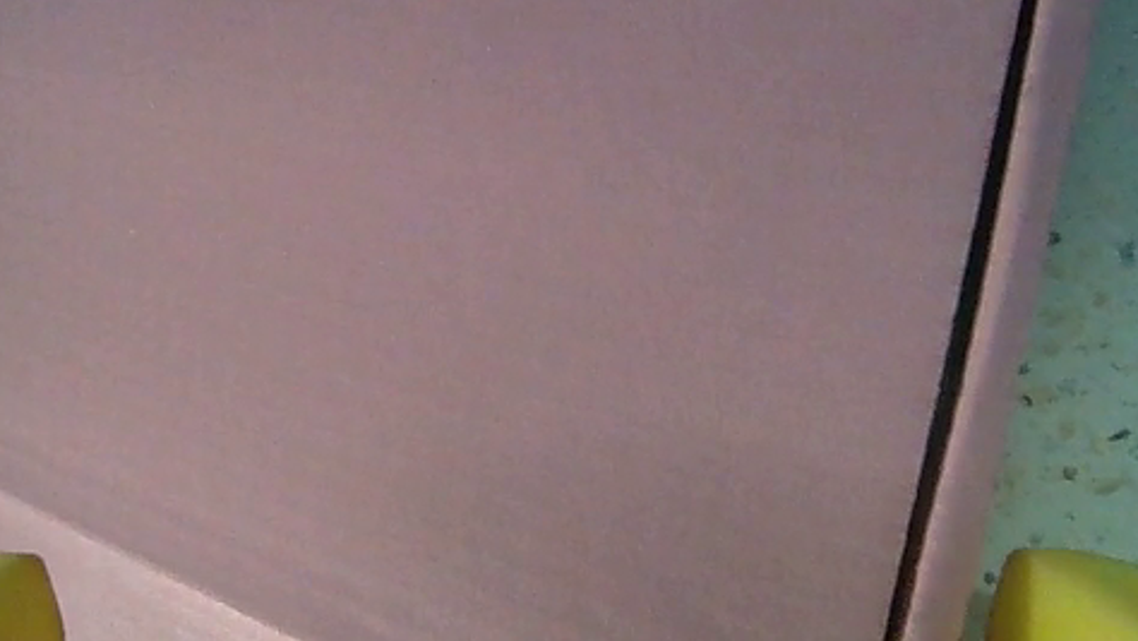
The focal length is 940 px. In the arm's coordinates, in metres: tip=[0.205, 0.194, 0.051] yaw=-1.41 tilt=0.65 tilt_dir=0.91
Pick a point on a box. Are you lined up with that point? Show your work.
Box: at (442, 135)
Spot straight below the gripper: (578, 559)
Error right in the picture ≈ -0.017 m
Error up in the picture ≈ 0.048 m
Picture right, in the arm's axes = (cos(yaw), sin(yaw)) = (cos(-1.41), sin(-1.41)) = (0.160, -0.987)
Picture up, in the arm's axes = (-sin(yaw), cos(yaw)) = (0.987, 0.160)
Move = error right × picture right + error up × picture up = -0.017 × (0.160, -0.987) + 0.048 × (0.987, 0.160) = (0.045, 0.024) m
New position = tip + move = (0.205, 0.194) + (0.045, 0.024) = (0.250, 0.218) m
Distance to move = √(0.045² + 0.024²) = 0.051 m
Lined up (within 0.02 m)? 0.051 ≥ 0.02, so no
